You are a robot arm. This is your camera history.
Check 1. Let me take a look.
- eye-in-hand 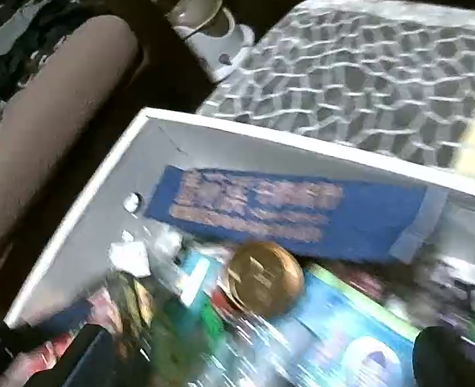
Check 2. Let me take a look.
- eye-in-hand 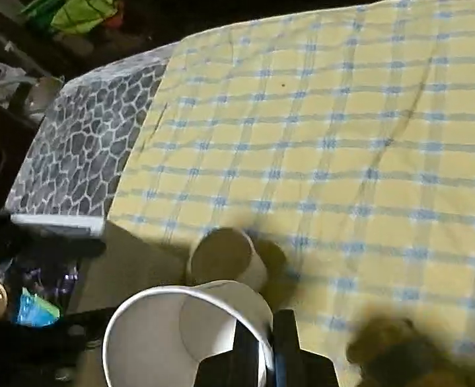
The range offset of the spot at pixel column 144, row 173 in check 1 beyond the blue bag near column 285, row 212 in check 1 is 119 millimeters.
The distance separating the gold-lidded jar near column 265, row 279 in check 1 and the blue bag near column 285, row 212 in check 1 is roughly 49 millimeters.
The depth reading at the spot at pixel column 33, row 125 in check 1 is 794 millimeters.
